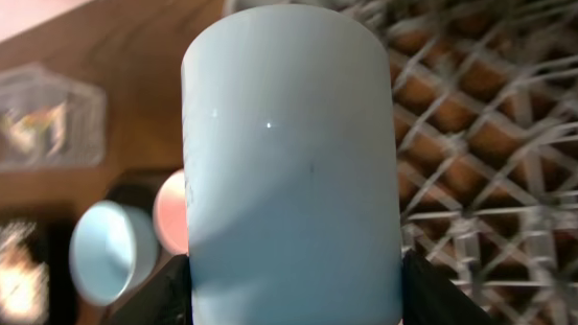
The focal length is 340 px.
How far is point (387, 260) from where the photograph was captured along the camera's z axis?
0.271ft

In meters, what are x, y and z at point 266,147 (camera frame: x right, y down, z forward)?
(-0.005, -0.003, 0.076)

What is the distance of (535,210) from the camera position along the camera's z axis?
244 mm

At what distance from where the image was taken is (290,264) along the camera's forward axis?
75 mm

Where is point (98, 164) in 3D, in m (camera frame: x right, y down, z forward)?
(-0.285, 0.003, 0.520)

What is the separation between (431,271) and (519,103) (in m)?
0.24

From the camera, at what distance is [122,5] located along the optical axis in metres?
0.52

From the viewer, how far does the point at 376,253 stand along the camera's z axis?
8.0cm

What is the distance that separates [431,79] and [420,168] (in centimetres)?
7.9

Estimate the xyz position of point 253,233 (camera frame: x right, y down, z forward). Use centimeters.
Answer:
(-0.8, 1.6, 7.7)

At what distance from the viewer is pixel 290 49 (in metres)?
0.07

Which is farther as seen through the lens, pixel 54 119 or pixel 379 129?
pixel 54 119

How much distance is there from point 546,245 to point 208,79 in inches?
10.96

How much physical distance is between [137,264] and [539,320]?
0.40 m

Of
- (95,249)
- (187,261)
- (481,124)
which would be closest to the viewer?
(187,261)

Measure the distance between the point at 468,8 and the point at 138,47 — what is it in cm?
42.9

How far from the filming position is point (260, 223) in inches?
3.01

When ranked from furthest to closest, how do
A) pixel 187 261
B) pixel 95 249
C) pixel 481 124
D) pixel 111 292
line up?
pixel 95 249
pixel 111 292
pixel 481 124
pixel 187 261

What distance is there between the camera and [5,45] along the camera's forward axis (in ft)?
2.24

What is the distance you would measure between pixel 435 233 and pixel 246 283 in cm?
25.5

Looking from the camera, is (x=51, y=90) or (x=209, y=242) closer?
(x=209, y=242)

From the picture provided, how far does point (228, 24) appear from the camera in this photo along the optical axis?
3.06 inches

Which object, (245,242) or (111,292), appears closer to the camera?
(245,242)
